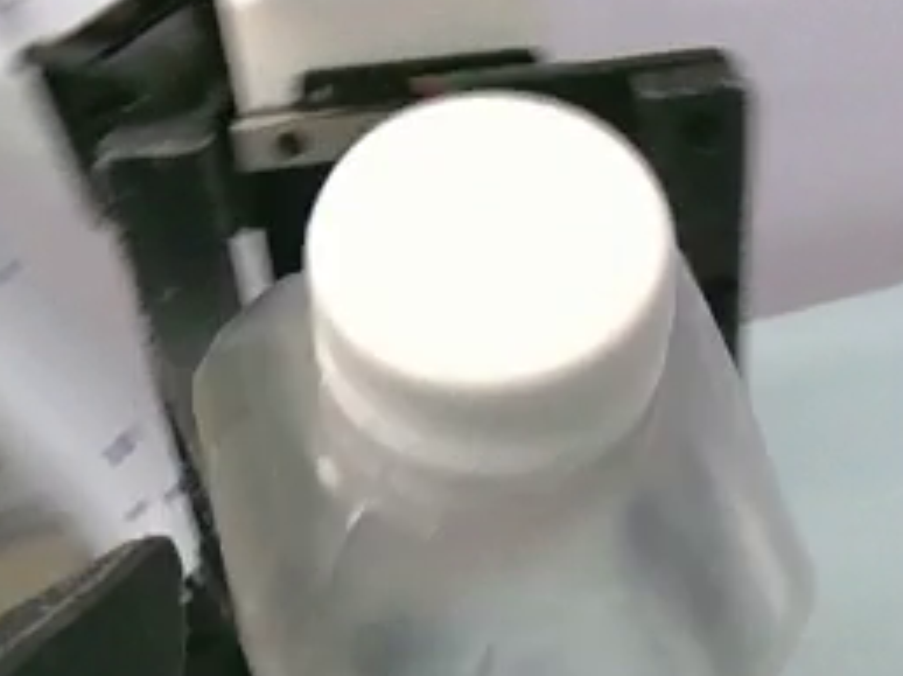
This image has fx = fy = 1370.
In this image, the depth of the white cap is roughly 14.9 centimetres.
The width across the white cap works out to 3.9 centimetres.
